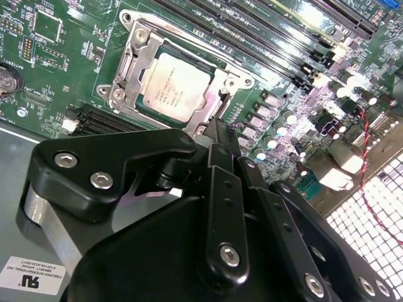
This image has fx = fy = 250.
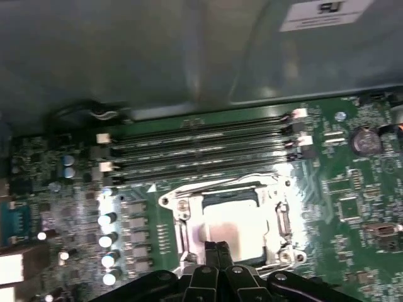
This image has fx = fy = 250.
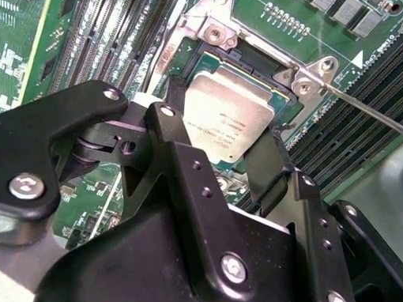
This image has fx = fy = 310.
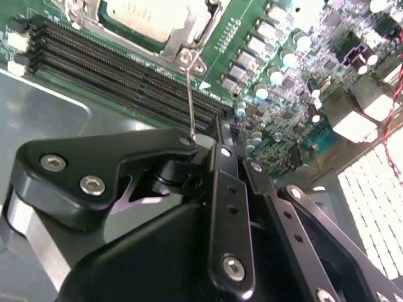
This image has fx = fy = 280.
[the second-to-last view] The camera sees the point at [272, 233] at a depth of 8.9 cm.
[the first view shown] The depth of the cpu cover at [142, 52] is 16.7 cm.
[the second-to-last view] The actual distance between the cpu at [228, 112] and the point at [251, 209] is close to 7.4 cm.
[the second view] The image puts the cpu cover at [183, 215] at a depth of 18.4 cm.
